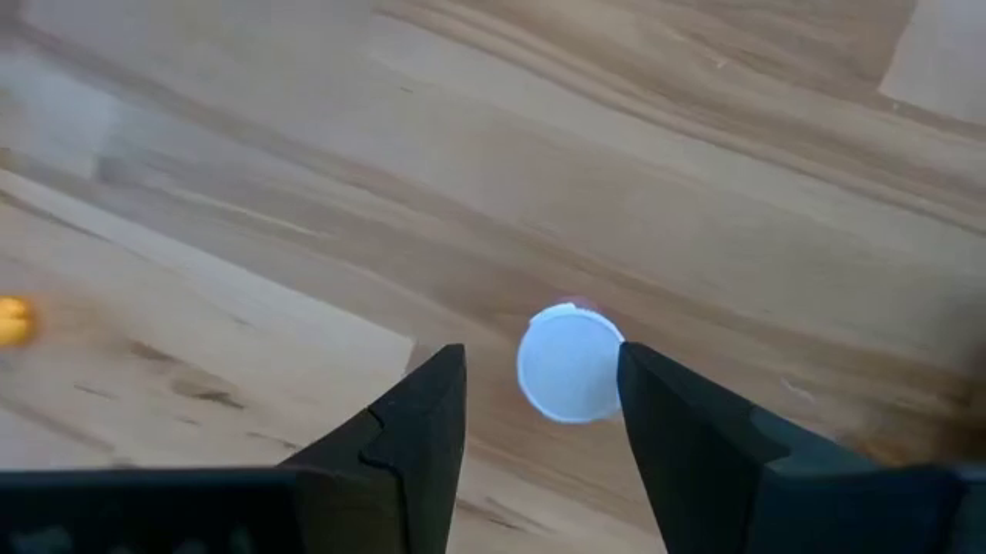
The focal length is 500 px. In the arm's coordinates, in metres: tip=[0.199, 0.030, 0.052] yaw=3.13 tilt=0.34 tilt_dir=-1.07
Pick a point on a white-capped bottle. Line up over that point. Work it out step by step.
White-capped bottle: at (570, 365)
Going straight down, the gripper lands at: (555, 349)
Error right in the picture ≈ 0.004 m
Error up in the picture ≈ -0.004 m
Picture right, in the arm's axes = (cos(yaw), sin(yaw)) = (cos(3.13), sin(3.13)) = (-1.000, 0.012)
Picture up, in the arm's axes = (-sin(yaw), cos(yaw)) = (-0.012, -1.000)
Move = error right × picture right + error up × picture up = 0.004 × (-1.000, 0.012) + (-0.004) × (-0.012, -1.000) = (-0.004, 0.004) m
New position = tip + move = (0.199, 0.030) + (-0.004, 0.004) = (0.195, 0.034) m
Distance to move = √((-0.004)² + 0.004²) = 0.006 m
Lined up before the move (within 0.02 m)? 0.006 < 0.02, so yes
